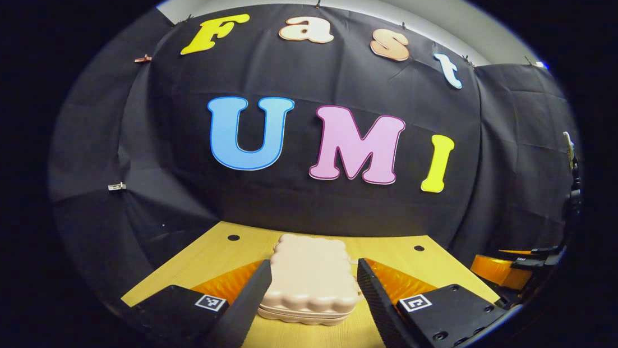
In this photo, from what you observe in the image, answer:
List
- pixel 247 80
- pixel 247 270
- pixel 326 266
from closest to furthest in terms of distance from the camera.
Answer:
1. pixel 247 270
2. pixel 326 266
3. pixel 247 80

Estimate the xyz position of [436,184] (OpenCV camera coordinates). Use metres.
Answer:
(0.620, 0.056, 0.719)

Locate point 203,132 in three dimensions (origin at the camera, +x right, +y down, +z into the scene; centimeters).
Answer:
(-44.6, -20.0, 65.0)

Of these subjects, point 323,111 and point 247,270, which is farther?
point 323,111

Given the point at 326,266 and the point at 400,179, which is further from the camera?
the point at 400,179

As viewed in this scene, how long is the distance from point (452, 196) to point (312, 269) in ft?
2.784

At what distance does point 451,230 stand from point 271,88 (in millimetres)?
1293

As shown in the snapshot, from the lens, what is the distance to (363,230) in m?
0.801

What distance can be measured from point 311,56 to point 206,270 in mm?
1003

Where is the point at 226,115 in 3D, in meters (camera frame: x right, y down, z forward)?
(-0.332, -0.267, 0.638)

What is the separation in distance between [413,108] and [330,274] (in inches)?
30.71

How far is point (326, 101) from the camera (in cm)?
64.1

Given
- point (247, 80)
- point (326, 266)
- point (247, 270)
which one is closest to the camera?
point (247, 270)

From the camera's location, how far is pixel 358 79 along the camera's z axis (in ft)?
2.019

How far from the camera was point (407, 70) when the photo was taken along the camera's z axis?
595mm

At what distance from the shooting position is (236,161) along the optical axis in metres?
0.685

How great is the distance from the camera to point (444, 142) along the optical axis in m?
0.670

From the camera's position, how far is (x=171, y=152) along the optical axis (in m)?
0.662

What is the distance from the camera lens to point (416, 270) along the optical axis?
1.772 feet

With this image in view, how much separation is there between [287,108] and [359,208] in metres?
0.566

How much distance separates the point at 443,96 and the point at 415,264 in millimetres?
909

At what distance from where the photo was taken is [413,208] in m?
0.754

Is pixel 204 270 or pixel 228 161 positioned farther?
pixel 228 161
